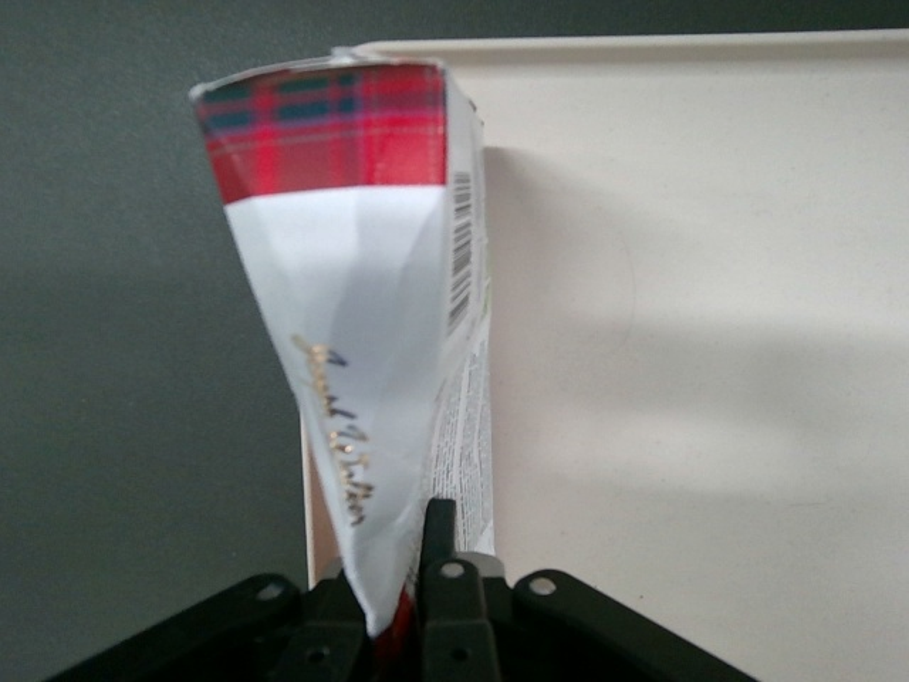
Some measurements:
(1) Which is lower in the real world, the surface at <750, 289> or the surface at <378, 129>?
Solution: surface at <750, 289>
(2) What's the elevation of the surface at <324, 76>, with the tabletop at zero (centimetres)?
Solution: 12.0
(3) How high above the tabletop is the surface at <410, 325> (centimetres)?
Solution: 11.9
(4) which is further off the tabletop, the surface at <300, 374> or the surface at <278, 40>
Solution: surface at <300, 374>
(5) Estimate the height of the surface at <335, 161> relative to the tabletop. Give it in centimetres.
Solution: 12.2
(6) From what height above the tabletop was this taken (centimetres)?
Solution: 20.6
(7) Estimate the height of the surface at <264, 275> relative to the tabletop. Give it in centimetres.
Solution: 12.2
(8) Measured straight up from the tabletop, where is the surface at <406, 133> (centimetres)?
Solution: 12.0
